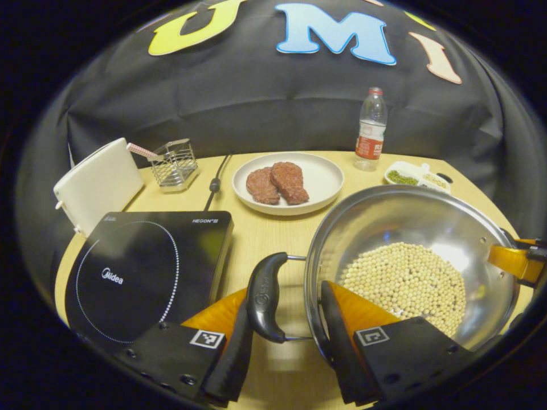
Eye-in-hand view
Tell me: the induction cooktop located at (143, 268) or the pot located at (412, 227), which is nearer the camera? The induction cooktop
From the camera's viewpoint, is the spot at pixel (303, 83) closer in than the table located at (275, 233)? No
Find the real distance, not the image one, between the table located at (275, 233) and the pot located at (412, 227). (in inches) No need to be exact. 8 in
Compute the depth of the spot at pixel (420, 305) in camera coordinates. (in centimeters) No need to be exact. 12 cm
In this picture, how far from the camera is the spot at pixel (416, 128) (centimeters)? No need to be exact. 40 cm
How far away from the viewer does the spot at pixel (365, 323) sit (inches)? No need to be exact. 3 in
